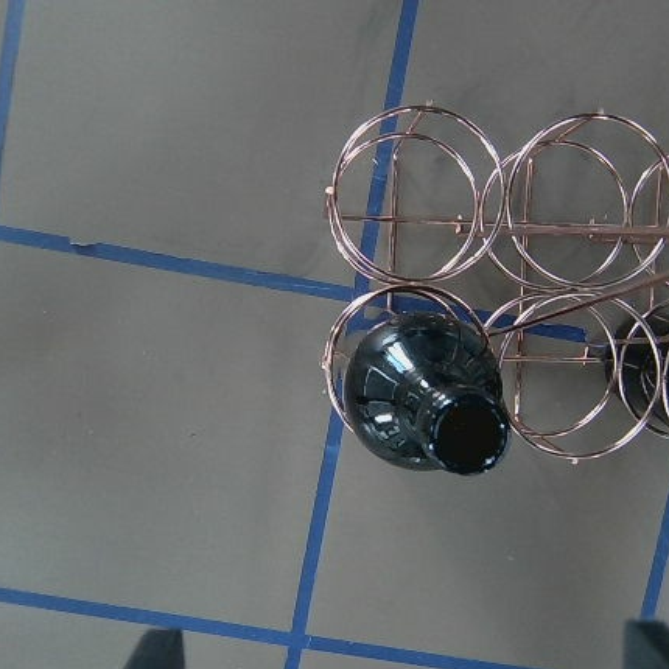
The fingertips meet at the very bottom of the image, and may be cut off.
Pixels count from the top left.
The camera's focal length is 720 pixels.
(1) Is the bottle seen at (447, 428) left or right of the robot hand?
Solution: right
(2) Report the distance the bottle seen at (447, 428) lies ahead of the fingertips along the gripper's heading. Use centimeters. Just the number.
Solution: 6.7
(3) Up or down in my own frame, to aim at the bottle seen at (447, 428)?
Solution: up
